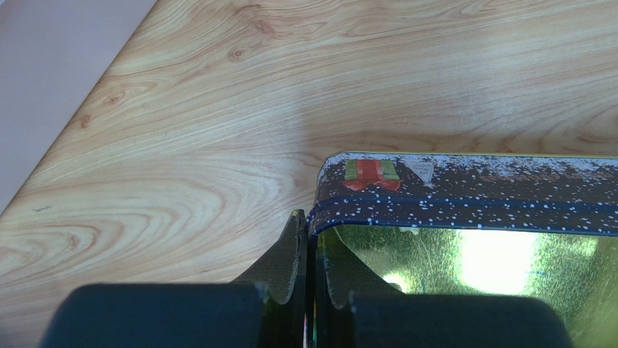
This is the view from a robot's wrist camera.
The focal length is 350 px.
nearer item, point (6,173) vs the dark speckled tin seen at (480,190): dark speckled tin seen at (480,190)
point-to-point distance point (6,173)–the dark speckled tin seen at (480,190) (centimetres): 22.2
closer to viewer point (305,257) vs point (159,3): point (305,257)
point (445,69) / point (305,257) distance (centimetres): 12.3
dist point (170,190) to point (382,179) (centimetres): 13.3
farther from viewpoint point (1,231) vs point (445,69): point (1,231)
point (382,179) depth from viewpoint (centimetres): 11.9
